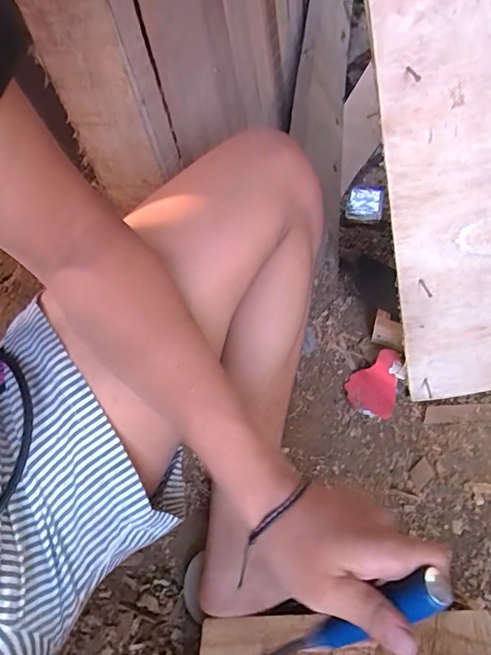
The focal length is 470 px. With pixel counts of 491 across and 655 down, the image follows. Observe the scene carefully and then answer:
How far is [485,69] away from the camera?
0.360 m

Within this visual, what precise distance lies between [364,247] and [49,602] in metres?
0.679

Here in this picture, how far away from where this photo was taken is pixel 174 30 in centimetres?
51.7

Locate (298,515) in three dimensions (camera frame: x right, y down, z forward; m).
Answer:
(0.032, 0.113, 0.272)

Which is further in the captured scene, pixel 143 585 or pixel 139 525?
pixel 143 585

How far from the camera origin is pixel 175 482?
417 mm

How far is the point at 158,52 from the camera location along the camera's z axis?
0.503m

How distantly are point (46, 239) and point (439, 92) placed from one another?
0.326 meters

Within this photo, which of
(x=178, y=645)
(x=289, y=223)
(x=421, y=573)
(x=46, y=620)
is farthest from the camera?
(x=178, y=645)

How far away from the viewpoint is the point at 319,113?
871mm

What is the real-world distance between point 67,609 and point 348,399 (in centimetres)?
41.4

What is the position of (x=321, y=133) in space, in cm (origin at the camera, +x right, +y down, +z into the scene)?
(14.1, -35.5, 86.0)

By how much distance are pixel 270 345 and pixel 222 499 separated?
14.7cm

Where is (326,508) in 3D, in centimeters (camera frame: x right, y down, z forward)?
(4.9, 11.0, 27.4)

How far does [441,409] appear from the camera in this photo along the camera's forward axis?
596mm

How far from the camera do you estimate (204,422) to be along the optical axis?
29.4cm

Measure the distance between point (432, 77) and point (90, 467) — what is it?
0.399 m

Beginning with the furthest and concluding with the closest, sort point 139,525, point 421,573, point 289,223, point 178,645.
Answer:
point 178,645 > point 289,223 > point 139,525 > point 421,573

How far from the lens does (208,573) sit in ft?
1.406

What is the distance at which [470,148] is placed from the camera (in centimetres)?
40.3

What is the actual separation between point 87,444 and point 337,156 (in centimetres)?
72.0

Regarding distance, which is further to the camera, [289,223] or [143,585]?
[143,585]

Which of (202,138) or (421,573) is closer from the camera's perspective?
(421,573)
